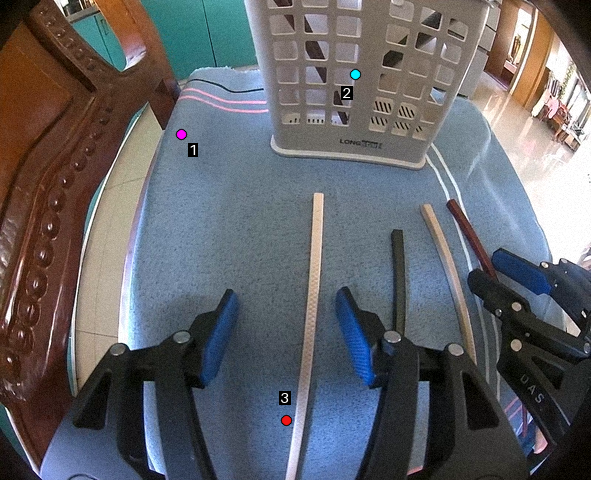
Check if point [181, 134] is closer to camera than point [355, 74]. no
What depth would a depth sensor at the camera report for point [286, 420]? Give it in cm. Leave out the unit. 9.4
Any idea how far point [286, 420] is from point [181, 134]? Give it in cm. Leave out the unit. 21.4
